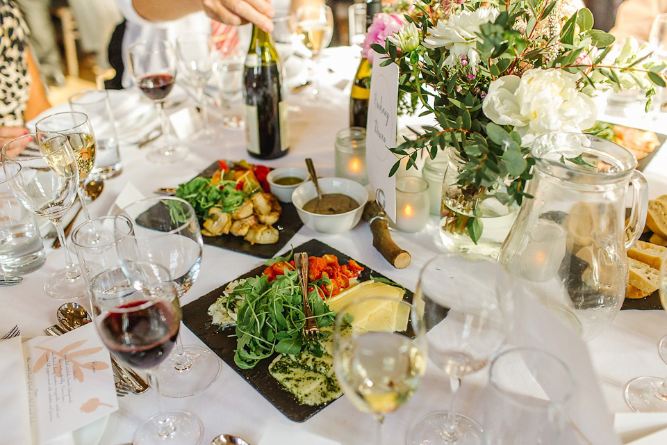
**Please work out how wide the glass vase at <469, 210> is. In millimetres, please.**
Width-wise, the glass vase at <469, 210> comes in at 81 millimetres.

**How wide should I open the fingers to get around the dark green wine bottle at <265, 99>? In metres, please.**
The real-world width of the dark green wine bottle at <265, 99> is close to 0.066 metres.

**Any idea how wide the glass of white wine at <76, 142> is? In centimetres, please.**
The breadth of the glass of white wine at <76, 142> is about 7.5 centimetres.

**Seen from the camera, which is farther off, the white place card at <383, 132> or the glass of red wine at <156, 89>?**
Between the white place card at <383, 132> and the glass of red wine at <156, 89>, the object deeper in the scene is the glass of red wine.

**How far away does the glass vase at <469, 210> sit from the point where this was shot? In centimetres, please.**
The distance from the camera to the glass vase at <469, 210> is 83.2 centimetres.

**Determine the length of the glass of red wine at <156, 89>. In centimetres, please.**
The real-world length of the glass of red wine at <156, 89> comes to approximately 20.3 centimetres.

